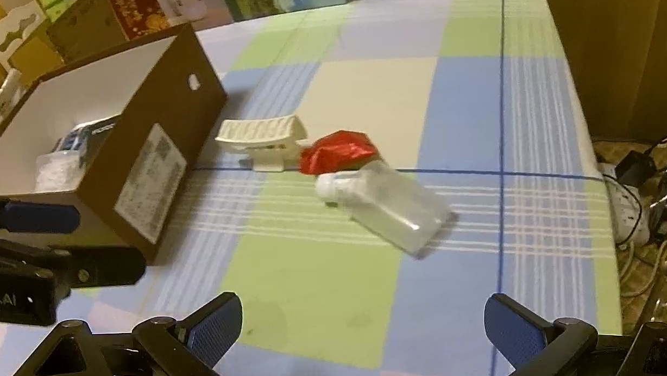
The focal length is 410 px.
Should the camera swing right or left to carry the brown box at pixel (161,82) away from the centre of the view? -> right
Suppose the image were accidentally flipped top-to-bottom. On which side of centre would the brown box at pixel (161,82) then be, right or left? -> left
